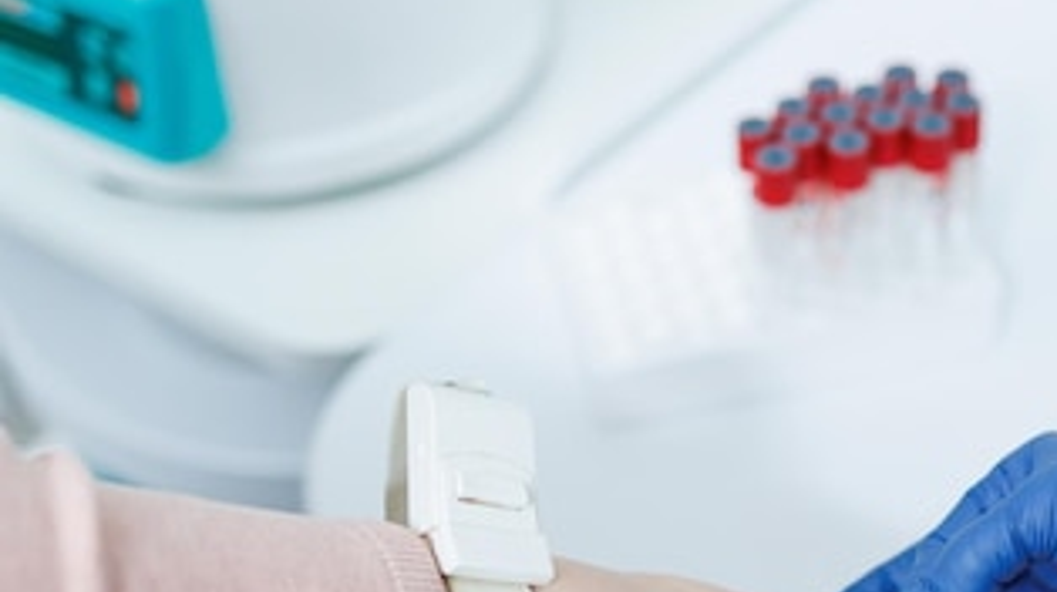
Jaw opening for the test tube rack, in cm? 11.4
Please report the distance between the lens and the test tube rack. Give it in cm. 116.5
